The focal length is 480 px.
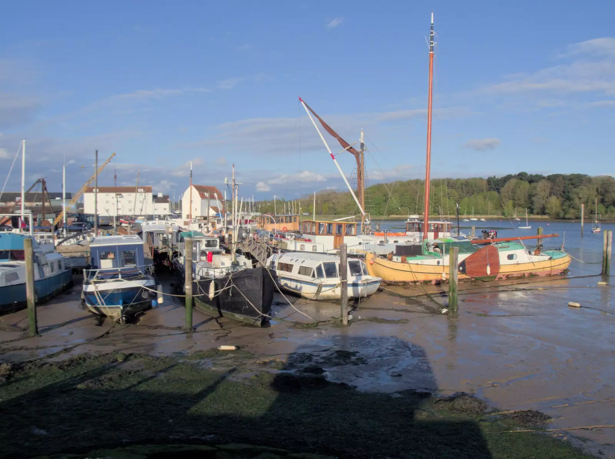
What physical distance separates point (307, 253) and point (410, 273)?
6.19m

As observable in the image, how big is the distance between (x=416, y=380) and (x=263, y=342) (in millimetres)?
5467

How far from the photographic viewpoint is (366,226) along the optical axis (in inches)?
1556

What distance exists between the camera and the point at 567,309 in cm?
2106

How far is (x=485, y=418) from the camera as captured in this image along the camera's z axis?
9383mm

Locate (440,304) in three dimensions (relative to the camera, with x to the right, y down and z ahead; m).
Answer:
(6.07, 3.45, 22.05)

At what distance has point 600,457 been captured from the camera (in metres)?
7.92

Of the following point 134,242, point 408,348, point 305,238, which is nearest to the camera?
point 408,348

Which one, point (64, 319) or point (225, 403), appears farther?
point (64, 319)

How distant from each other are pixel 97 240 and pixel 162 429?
622 inches

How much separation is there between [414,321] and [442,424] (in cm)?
979

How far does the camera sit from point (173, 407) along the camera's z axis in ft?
31.3

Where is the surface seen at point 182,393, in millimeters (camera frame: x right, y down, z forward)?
(-2679, 3529, 10367)

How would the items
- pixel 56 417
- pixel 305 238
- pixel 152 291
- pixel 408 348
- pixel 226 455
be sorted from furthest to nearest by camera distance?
pixel 305 238
pixel 152 291
pixel 408 348
pixel 56 417
pixel 226 455

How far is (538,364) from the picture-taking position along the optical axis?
13.2 meters

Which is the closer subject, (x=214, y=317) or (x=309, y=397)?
(x=309, y=397)

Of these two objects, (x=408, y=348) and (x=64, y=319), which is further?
(x=64, y=319)

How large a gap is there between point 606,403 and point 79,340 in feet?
48.4

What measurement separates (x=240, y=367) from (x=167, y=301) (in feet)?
38.1

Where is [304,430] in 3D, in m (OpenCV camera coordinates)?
(-0.05, 3.57, 8.57)

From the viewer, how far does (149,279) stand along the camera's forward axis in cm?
1898

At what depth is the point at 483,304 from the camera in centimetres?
2247

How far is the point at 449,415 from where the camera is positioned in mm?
9484
